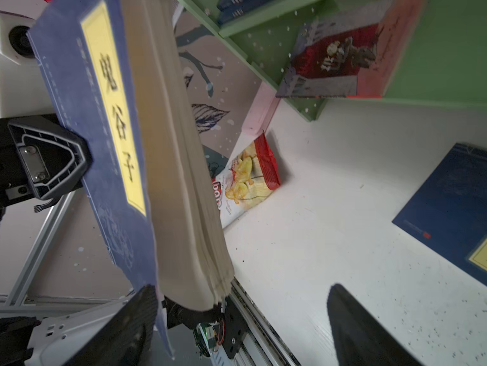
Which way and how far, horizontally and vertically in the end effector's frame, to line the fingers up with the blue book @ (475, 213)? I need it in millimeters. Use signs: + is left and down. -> [-269, 61]
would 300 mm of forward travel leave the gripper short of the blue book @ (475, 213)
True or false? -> False.
